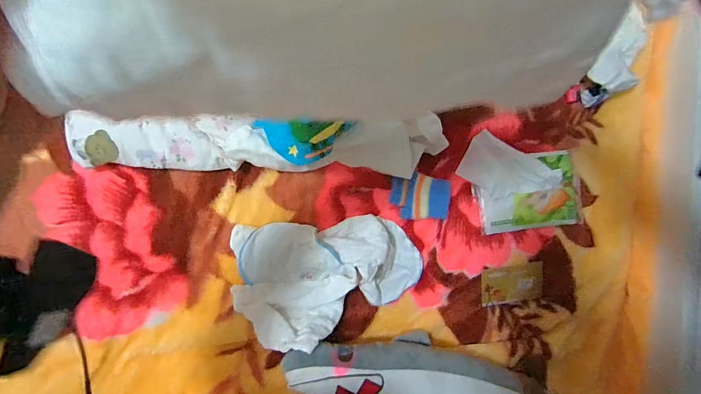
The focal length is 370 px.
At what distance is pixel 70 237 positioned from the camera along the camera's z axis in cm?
45.9

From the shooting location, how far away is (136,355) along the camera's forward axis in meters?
0.47

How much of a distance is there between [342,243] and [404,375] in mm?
170

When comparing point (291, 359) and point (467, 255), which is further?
point (467, 255)

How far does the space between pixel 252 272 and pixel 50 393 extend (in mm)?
285

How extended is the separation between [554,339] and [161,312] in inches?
22.21

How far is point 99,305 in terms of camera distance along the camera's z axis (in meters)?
0.48

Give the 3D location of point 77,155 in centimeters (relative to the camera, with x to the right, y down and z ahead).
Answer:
(-31.9, -4.9, 43.3)

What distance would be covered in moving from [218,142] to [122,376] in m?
0.32

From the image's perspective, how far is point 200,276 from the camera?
1.590ft

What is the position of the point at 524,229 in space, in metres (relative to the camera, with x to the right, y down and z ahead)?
(0.239, 0.045, 0.511)

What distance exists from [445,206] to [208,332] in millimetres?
356

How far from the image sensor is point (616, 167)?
0.54 m

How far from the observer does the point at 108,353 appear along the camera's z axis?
471 millimetres

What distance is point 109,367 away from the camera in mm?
468

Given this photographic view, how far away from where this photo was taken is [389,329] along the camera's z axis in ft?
1.68

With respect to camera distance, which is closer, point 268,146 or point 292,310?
point 268,146

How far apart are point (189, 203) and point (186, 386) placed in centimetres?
23.4

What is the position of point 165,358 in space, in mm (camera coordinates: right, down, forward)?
(-238, 208, 479)

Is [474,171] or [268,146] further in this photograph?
[474,171]

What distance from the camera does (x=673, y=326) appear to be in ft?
1.66
